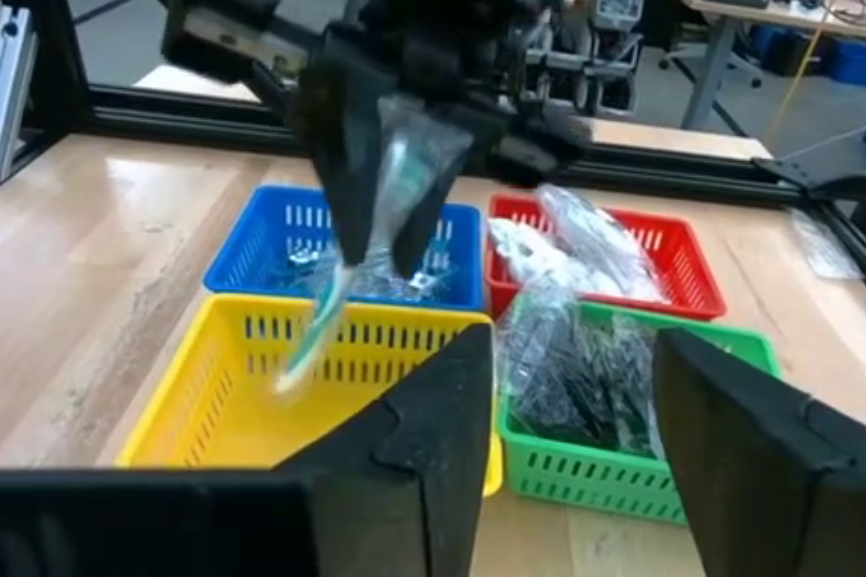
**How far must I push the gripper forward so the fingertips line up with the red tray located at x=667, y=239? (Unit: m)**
0.335

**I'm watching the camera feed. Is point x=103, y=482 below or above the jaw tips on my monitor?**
below

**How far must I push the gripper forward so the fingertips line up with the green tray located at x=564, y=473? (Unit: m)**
0.132

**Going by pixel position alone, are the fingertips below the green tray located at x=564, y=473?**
no

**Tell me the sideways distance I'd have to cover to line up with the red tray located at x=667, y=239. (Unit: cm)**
right 10.8

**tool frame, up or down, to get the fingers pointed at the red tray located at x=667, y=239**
down

